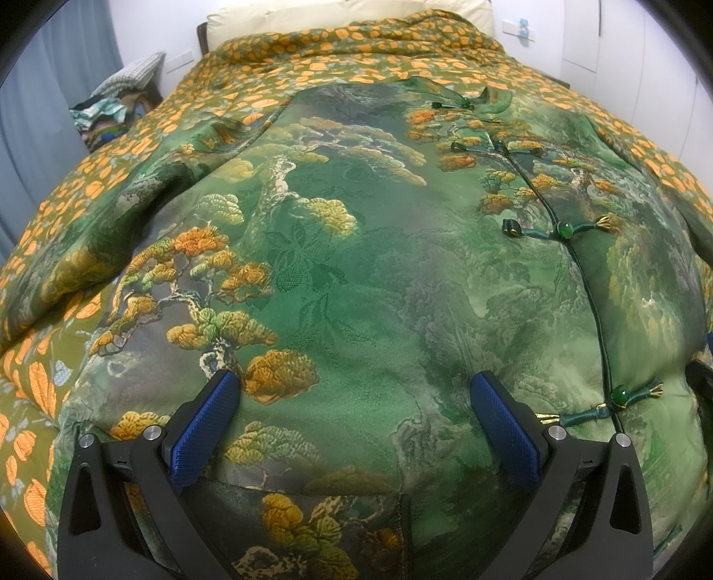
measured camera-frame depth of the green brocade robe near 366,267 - 13 cm
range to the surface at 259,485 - 8 cm
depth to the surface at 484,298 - 12 cm
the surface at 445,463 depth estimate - 9 cm
